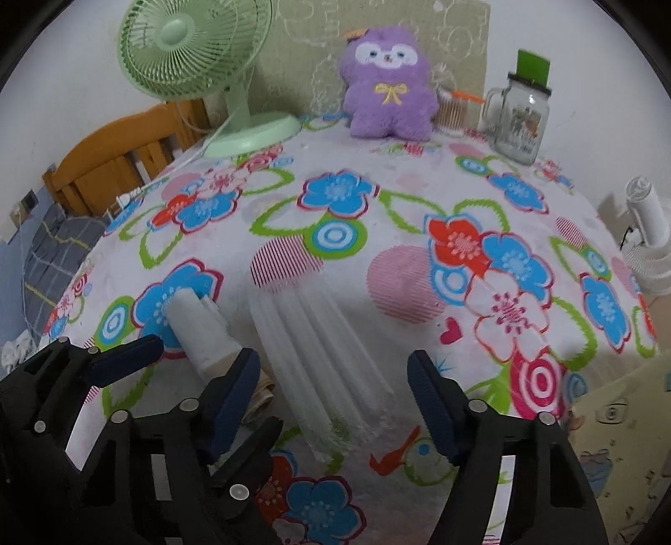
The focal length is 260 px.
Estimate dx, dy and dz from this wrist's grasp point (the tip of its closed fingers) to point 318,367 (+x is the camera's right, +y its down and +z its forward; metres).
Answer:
(-0.009, 0.007, 0.007)

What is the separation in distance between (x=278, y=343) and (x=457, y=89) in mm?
505

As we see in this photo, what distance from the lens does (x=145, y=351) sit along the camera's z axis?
4.81 inches

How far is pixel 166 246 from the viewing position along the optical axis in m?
0.211

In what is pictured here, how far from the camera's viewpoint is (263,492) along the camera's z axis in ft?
0.313

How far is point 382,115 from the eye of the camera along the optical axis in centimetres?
28.8

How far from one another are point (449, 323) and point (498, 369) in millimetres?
43

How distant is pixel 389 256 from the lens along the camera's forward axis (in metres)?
0.182

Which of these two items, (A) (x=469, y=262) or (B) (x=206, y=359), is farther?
(A) (x=469, y=262)

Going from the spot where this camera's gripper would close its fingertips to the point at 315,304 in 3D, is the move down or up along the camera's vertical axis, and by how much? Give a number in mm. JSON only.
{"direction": "up", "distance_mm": 26}

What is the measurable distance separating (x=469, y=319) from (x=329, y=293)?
9.2 centimetres

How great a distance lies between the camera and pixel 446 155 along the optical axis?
28.6 cm

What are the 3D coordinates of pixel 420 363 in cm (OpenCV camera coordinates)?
(3.5, 3.1, 9.7)

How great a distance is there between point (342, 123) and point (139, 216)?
0.344 meters

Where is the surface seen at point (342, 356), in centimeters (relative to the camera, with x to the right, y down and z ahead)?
(0.5, 3.8, 14.0)

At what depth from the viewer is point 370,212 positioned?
214 millimetres

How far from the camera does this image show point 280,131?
13.24 inches

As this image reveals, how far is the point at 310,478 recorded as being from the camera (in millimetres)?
100

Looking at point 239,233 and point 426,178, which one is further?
point 426,178

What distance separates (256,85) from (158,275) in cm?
42.8

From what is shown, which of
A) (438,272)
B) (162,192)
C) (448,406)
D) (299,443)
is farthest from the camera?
(162,192)

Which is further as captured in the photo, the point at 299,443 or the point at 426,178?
the point at 426,178

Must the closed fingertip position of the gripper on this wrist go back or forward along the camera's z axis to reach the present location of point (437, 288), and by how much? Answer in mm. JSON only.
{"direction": "forward", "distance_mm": 33}

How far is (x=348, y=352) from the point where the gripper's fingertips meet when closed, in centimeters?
1.4

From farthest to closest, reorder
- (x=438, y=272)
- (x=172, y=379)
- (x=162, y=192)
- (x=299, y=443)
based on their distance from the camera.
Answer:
(x=162, y=192), (x=438, y=272), (x=172, y=379), (x=299, y=443)

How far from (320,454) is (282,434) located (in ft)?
0.071

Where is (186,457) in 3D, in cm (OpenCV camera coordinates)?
(-4.0, 4.6, 5.0)
